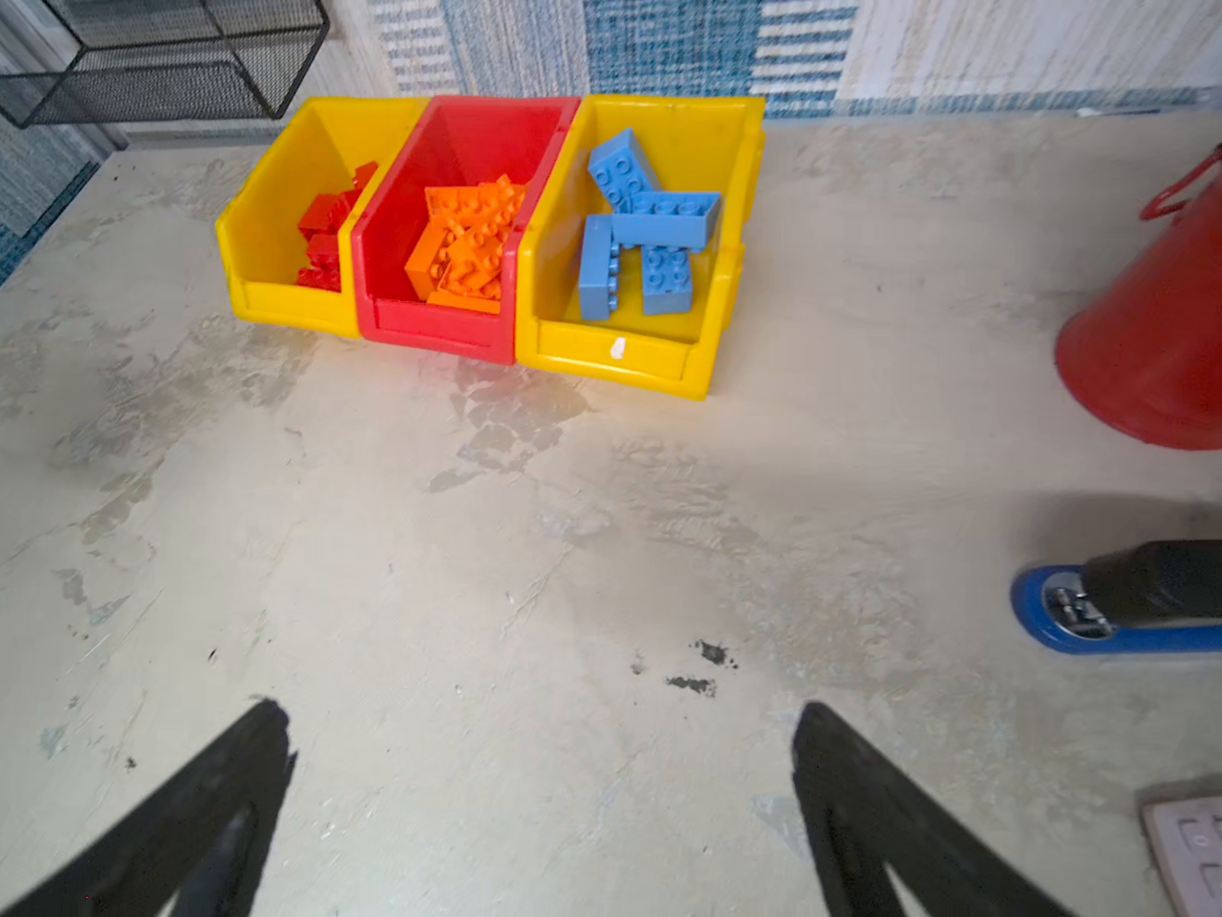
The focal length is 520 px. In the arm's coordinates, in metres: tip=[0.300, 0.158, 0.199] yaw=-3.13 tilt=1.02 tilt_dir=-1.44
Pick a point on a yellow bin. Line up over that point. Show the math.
Yellow bin: at (699, 138)
Spot straight below the gripper: (611, 769)
Error right in the picture ≈ 0.092 m
Error up in the picture ≈ 0.337 m
Picture right, in the arm's axes = (cos(yaw), sin(yaw)) = (cos(-3.13), sin(-3.13)) = (-1.000, -0.012)
Picture up, in the arm's axes = (-sin(yaw), cos(yaw)) = (0.012, -1.000)
Move = error right × picture right + error up × picture up = 0.092 × (-1.000, -0.012) + 0.337 × (0.012, -1.000) = (-0.088, -0.338) m
Target = tip + move = (0.300, 0.158) + (-0.088, -0.338) = (0.212, -0.180) m
Length of the move = √((-0.088)² + (-0.338)²) = 0.349 m
Lined up already (within 0.02 m)? 0.349 ≥ 0.02, so no
